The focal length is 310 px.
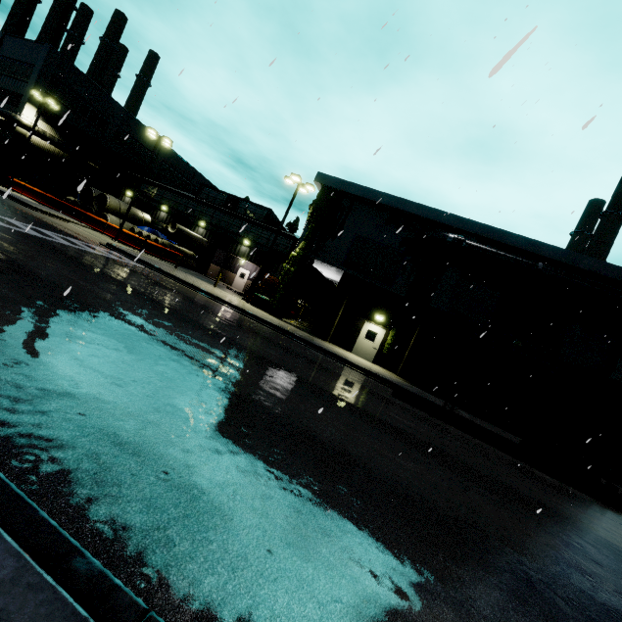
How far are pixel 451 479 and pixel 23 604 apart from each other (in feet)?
23.8

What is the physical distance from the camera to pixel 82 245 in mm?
17208

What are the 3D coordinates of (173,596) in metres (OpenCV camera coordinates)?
(-0.95, 1.99, 2.18)

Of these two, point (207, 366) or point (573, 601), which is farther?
point (207, 366)

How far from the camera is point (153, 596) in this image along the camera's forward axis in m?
2.12

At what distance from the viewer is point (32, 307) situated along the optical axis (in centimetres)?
598

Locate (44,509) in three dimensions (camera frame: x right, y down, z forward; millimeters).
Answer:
(-2014, 1504, 2363)

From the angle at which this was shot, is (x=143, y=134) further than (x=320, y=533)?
Yes

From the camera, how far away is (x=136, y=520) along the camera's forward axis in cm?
261

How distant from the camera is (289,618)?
2.37 m

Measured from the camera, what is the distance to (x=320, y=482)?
4417 millimetres

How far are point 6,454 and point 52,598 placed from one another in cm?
166

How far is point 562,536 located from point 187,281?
1974 centimetres

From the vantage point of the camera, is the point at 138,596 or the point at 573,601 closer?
the point at 138,596

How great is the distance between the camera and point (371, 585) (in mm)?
3030

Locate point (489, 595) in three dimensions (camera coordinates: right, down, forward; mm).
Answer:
(2079, 3314, 3650)

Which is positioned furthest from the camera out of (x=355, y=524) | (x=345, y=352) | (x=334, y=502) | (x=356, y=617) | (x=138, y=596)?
(x=345, y=352)

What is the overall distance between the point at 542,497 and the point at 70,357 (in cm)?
1159

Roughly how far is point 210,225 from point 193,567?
122ft

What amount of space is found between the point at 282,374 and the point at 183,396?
14.0 feet

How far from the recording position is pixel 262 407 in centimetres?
609

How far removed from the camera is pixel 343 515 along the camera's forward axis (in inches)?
154

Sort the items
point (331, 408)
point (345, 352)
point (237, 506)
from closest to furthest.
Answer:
1. point (237, 506)
2. point (331, 408)
3. point (345, 352)
